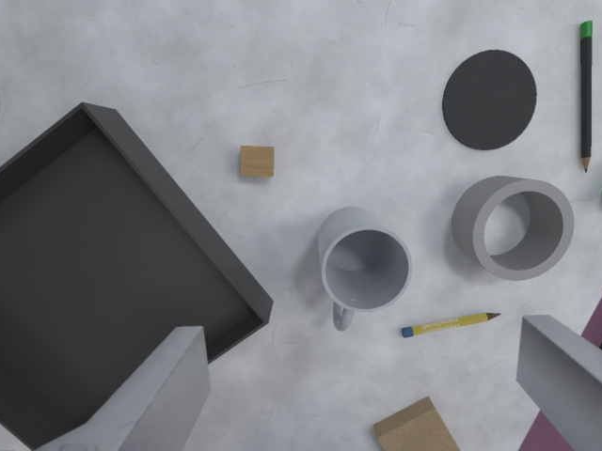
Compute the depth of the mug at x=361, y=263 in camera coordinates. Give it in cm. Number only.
35.2
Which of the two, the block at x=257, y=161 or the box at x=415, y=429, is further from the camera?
box
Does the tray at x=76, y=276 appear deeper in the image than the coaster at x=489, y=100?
yes
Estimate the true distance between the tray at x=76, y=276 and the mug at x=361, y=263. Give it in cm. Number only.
29.1
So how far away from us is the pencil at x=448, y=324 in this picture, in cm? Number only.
35.9
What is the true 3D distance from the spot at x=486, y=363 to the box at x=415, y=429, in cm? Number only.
11.4
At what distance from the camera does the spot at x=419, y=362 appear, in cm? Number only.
38.1
